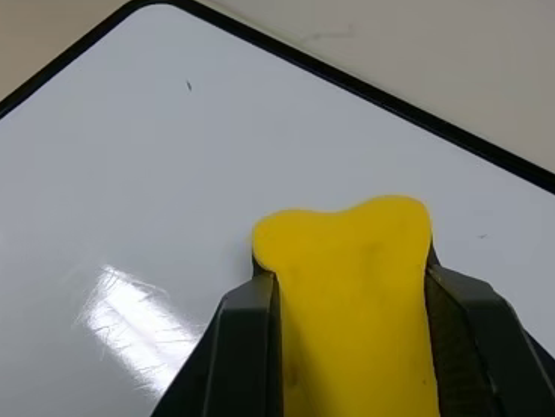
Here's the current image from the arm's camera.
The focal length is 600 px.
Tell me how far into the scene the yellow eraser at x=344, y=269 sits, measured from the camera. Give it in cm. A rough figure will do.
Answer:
10 cm
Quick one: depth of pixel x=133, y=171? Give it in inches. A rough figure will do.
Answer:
5 in
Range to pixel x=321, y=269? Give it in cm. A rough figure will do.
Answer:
10 cm
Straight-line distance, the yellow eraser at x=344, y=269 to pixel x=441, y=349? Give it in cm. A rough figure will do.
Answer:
2 cm
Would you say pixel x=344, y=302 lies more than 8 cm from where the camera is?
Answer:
Yes
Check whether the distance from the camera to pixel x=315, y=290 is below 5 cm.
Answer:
No
